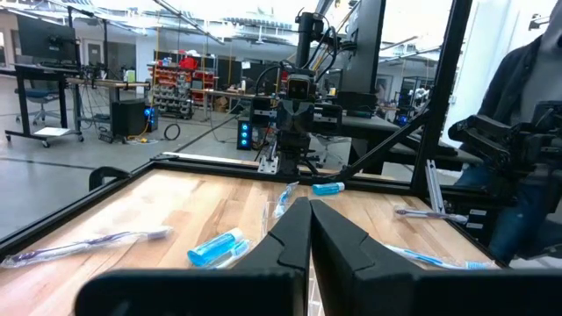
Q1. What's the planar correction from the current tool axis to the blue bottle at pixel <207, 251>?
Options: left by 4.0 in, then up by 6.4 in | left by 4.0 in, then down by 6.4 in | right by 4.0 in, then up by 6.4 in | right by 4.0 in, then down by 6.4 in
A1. left by 4.0 in, then down by 6.4 in

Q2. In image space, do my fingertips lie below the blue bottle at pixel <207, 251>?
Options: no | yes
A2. no

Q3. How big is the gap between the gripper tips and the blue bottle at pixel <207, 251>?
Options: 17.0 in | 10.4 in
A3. 10.4 in

